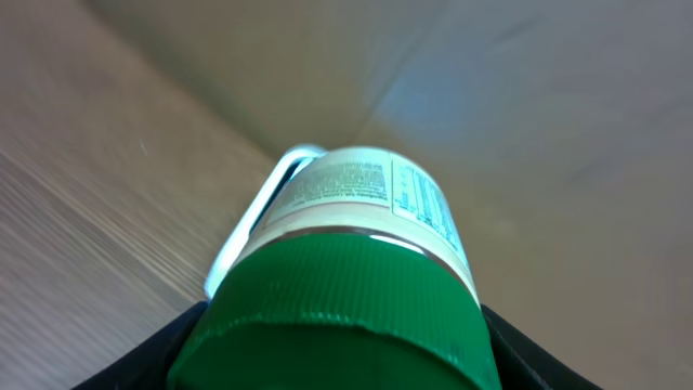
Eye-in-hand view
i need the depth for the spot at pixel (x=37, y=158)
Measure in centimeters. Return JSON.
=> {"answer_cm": 27.6}
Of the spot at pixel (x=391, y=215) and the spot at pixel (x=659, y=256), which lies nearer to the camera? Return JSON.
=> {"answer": "spot at pixel (x=391, y=215)"}
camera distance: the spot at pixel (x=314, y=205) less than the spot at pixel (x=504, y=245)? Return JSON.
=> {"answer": true}
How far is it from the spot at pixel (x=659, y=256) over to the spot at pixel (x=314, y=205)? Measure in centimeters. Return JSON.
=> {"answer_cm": 28.0}
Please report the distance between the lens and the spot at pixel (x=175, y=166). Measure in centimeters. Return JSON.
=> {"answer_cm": 32.1}
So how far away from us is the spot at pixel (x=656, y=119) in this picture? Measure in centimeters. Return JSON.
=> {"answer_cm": 19.8}
